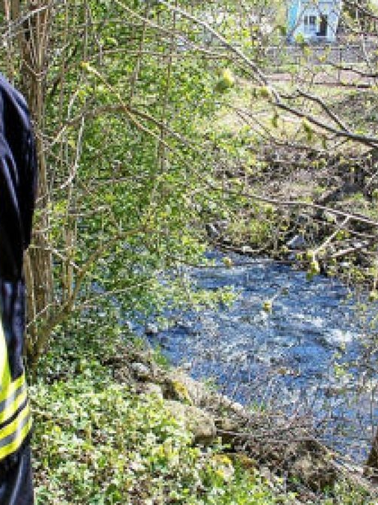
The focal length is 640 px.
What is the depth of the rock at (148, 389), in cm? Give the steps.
Edges: (136, 384), (163, 393)
Physical size: about 24.3 cm
Size in the image = sqrt((163 - 136)^2 + (393 - 384)^2) = 28 px
Distance from the camera = focal length * physical size / size in the image = 640 * 24.3 / 28 = 555.4 cm
